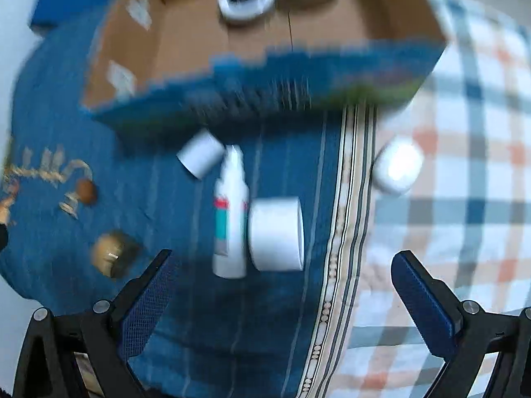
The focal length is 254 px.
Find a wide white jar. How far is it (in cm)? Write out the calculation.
Location: (275, 234)
Edge pixels: (274, 198), (277, 271)
Apparent size = √((277 − 274)² + (271 − 198)²) = 73 px
Actual size ≈ 6.2 cm
Distance = focal length × actual size ÷ apparent size = 254 × 6.2 ÷ 73 = 21.6 cm
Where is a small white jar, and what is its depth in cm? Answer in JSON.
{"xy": [200, 157], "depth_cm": 23.9}
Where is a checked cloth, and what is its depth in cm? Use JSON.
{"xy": [485, 130], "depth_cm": 21.1}
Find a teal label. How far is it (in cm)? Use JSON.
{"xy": [221, 222], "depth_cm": 22.4}
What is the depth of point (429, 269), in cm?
21.0
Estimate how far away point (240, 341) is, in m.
0.230
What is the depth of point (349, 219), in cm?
22.7
